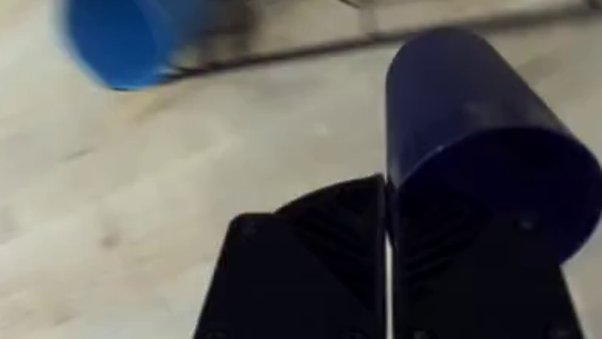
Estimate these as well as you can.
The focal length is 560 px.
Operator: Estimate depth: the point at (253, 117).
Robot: about 19.3 in
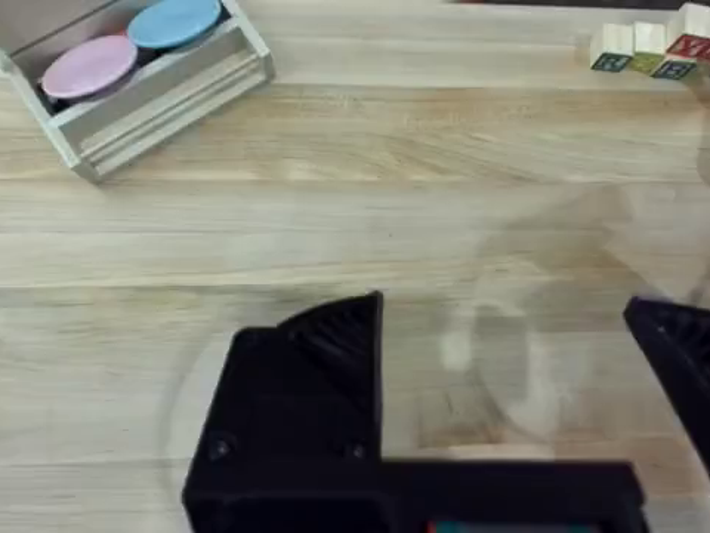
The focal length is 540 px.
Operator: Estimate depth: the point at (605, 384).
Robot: about 17.8 in
